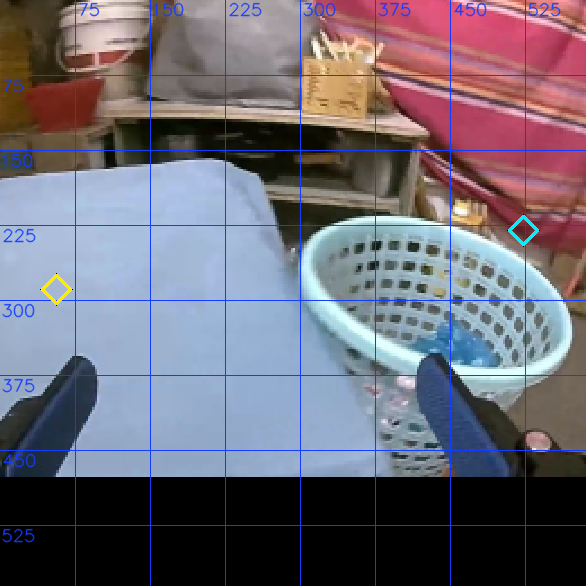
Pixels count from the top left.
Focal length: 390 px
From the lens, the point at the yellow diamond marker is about 287 millimetres away.
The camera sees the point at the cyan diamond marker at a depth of 1301 millimetres.
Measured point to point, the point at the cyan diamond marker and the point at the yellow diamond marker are 1486 millimetres apart.
